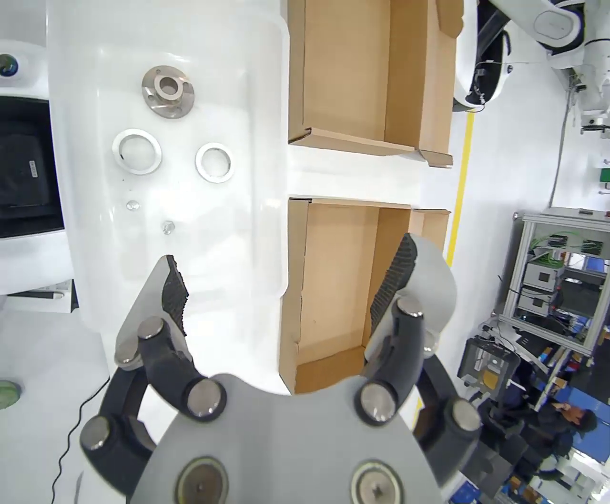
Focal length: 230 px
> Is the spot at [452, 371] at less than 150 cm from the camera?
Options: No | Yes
No
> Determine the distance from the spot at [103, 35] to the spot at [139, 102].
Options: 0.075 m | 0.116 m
0.075 m
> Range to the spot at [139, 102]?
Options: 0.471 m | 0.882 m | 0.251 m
0.251 m
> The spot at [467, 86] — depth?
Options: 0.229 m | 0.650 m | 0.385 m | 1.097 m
1.097 m
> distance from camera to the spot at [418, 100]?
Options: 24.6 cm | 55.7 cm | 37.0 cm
37.0 cm
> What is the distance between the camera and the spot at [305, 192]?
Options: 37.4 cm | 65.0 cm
37.4 cm
